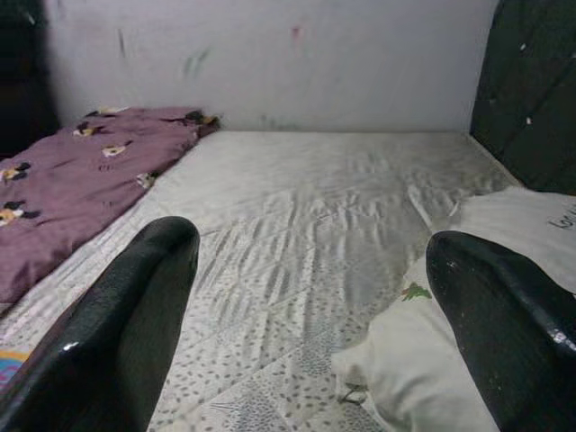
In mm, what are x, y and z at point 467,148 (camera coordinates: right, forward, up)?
(634, 1313, 246)

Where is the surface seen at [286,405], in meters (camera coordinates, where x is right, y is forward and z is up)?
(-0.005, 0.493, -0.254)

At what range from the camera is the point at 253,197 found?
3.392 ft

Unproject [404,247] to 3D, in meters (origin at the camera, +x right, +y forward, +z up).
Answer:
(0.250, 0.809, -0.067)

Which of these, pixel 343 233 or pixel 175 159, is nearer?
pixel 343 233

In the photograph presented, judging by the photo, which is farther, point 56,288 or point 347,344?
point 56,288

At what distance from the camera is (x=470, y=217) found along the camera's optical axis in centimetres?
64.0

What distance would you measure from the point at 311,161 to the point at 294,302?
2.270 feet

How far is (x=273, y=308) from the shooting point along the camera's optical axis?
2.142 feet

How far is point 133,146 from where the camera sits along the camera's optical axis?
134.2cm

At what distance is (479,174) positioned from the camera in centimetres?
112.5

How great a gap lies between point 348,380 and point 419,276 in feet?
0.586

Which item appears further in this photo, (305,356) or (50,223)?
(50,223)

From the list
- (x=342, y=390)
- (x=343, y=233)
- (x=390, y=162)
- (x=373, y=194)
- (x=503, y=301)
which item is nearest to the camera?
(x=503, y=301)

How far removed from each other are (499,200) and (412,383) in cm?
42.3

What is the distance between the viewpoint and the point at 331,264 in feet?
2.493

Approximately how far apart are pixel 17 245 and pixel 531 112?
1.337 m

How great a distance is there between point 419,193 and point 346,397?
67.6 cm

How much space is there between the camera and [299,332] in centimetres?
60.3

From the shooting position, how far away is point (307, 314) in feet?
2.092

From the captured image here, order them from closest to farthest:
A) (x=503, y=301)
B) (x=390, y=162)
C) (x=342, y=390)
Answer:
(x=503, y=301) < (x=342, y=390) < (x=390, y=162)

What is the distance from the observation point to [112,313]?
0.061m

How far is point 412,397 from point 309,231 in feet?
1.628
